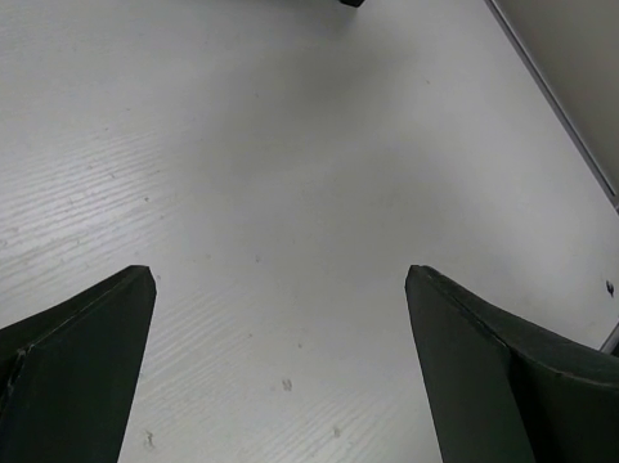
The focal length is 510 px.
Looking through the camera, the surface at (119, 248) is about 11.7 inches away.
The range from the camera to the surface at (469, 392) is 3.8 inches.
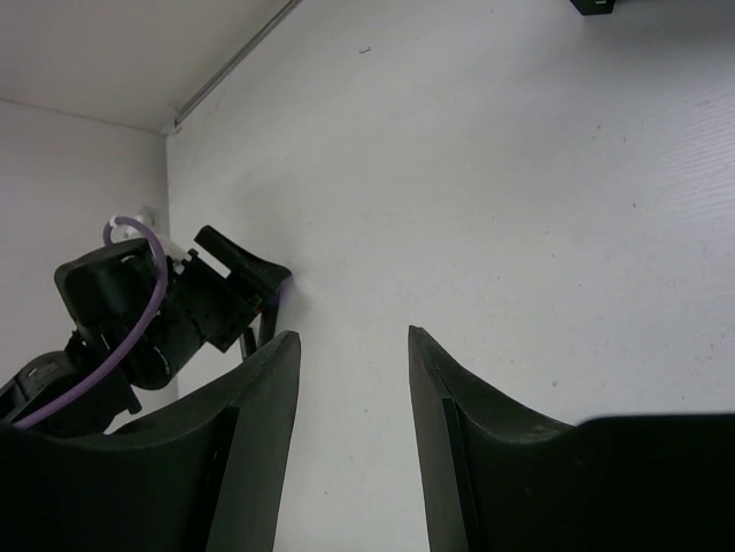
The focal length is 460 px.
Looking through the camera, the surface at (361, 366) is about 18.0 inches away.
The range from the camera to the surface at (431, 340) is 5.0 inches.
